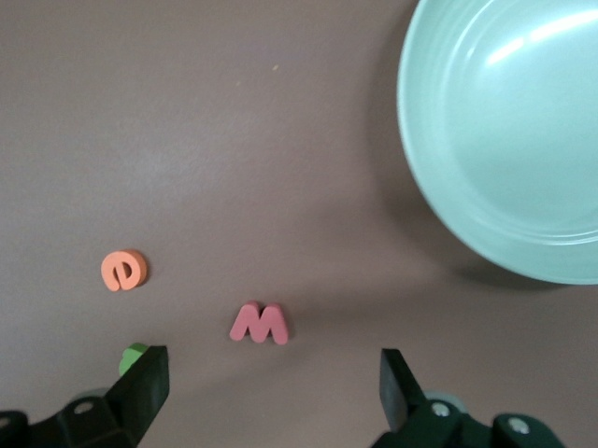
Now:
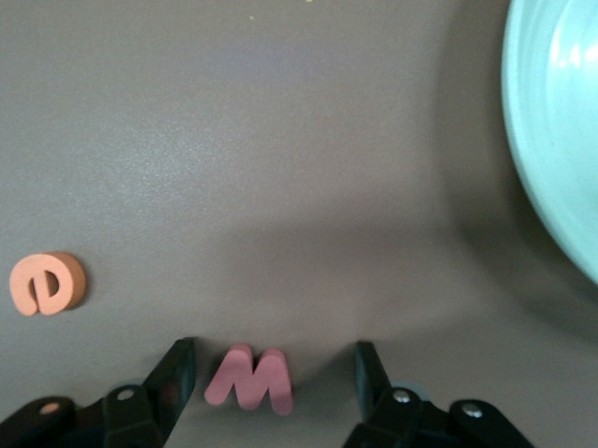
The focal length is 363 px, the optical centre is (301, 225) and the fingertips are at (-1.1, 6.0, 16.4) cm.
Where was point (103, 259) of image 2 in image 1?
[156, 251]
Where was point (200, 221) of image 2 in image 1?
[217, 222]
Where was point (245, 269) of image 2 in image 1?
[249, 251]
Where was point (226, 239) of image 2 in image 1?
[235, 233]
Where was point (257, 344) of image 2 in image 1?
[261, 299]
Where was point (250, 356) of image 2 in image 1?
[257, 308]
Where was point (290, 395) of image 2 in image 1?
[285, 332]
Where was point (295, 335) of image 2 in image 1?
[286, 293]
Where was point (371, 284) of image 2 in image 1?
[335, 256]
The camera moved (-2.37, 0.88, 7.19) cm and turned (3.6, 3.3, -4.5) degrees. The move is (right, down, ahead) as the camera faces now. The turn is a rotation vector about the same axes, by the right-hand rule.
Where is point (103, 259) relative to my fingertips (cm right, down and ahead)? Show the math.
Same point in image 1: (156, 251)
Lens distortion: small
With the camera's turn undone = (156, 251) rotated by (-3.6, -3.3, 4.5) degrees = (128, 262)
Disparity in x = 128 - 103 = 25 px
Pixels from centre = 128 - 301 = -173 px
Depth = (focal length * move right - pixels from centre * move ahead) / disparity = (363 * (-2.37) - (-173) * 7.19) / 25 = (-860.31 - (-1243.87)) / 25 = 383.56 / 25 = 15.3 cm
Right of the camera = (x - centre x) * depth / focal length = (103 - 301) * 15.3 / 363 = -8.3 cm
Down from the camera = (y - centre y) * depth / focal length = (259 - 225) * 15.3 / 363 = 1.4 cm
From the fingertips = (right, down, depth) - fingertips = (-8.3, 1.4, 15.3) - (-1.1, 6.0, 16.4) = (-7.2, -4.6, -1.1) cm
Between the fingers? no
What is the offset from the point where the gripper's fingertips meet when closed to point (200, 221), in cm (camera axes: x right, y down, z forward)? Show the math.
Same point in image 1: (217, 222)
Lens distortion: small
With the camera's turn undone = (217, 222) rotated by (-3.6, -3.3, 4.5) degrees = (194, 237)
Disparity in y = 237 - 221 = 16 px
Pixels from centre = 237 - 225 = 12 px
Depth = (focal length * move down - pixels from centre * move ahead) / disparity = (363 * 0.88 - 12 * 7.19) / 16 = (319.44 - 86.28) / 16 = 233.16 / 16 = 14.6 cm
Right of the camera = (x - centre x) * depth / focal length = (200 - 301) * 14.6 / 363 = -4.1 cm
Down from the camera = (y - centre y) * depth / focal length = (221 - 225) * 14.6 / 363 = -0.2 cm
From the fingertips = (right, down, depth) - fingertips = (-4.1, -0.2, 14.6) - (-1.1, 6.0, 16.4) = (-3.0, -6.2, -1.8) cm
Between the fingers? no
